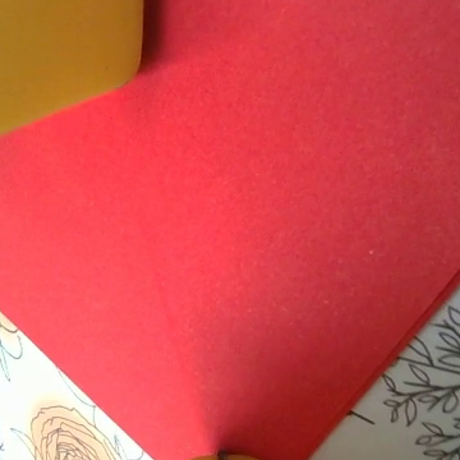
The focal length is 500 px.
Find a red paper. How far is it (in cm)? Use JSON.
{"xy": [222, 239], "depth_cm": 7.7}
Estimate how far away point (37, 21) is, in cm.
5.6
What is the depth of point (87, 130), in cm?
8.6
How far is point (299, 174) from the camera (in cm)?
6.7
